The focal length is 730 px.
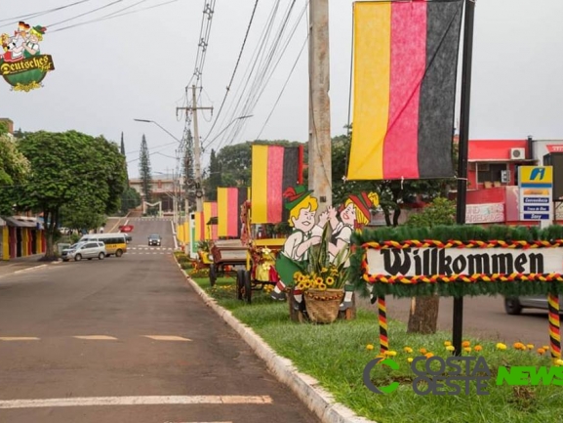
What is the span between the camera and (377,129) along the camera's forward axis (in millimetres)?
8352

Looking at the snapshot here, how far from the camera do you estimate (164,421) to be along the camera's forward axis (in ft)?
21.2

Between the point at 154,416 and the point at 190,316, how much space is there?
32.7 ft

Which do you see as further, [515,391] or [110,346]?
[110,346]

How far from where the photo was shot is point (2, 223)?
60.0m

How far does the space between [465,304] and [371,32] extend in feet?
41.6

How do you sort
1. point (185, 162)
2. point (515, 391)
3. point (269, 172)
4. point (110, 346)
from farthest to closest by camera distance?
point (185, 162) → point (269, 172) → point (110, 346) → point (515, 391)

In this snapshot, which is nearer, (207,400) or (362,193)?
(207,400)

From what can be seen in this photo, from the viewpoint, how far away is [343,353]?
332 inches

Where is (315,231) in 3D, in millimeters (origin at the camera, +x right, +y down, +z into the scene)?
(581, 332, 12371)

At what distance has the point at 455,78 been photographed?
820 cm

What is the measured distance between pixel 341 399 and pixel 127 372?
347 centimetres

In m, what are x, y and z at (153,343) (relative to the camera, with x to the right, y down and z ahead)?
(-2.03, 2.09, 11.59)

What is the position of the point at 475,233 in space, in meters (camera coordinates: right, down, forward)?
(1.78, 0.21, 6.64)

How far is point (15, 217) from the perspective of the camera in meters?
66.1

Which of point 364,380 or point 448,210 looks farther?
point 448,210

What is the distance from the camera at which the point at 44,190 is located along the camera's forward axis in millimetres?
53442

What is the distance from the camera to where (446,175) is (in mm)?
8260

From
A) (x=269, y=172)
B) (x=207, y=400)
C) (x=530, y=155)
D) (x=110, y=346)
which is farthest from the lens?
(x=530, y=155)

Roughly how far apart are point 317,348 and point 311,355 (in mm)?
416

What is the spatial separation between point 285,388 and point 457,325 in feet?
6.72

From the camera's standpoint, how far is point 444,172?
8299 mm

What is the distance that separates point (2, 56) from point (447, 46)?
1863cm
